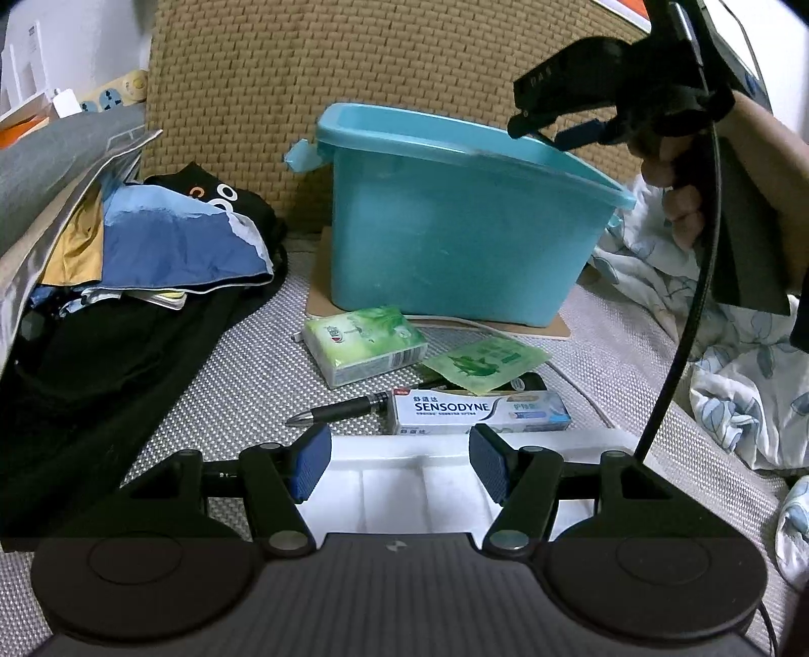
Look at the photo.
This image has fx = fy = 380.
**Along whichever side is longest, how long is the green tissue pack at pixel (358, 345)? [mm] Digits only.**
76

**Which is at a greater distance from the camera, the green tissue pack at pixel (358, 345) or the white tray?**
green tissue pack

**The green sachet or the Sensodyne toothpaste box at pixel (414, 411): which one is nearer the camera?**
Sensodyne toothpaste box

